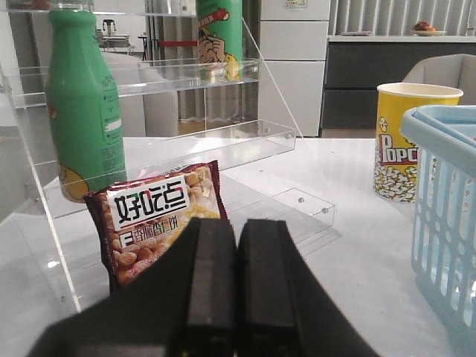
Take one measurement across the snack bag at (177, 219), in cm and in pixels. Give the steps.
Physical span ≈ 13.3 cm
Edges: (100, 240), (223, 207)
Apparent span = √((223 - 100)² + (240 - 207)²) = 127 px
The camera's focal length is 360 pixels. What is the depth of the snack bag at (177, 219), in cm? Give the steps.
Depth = focal length × physical span / apparent span = 360 × 13.3 / 127 = 37.7 cm
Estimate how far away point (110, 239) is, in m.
0.335
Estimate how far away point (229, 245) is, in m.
0.100
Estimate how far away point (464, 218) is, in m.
0.301
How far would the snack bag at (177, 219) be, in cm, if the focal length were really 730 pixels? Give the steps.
Depth = focal length × physical span / apparent span = 730 × 13.3 / 127 = 76.4 cm
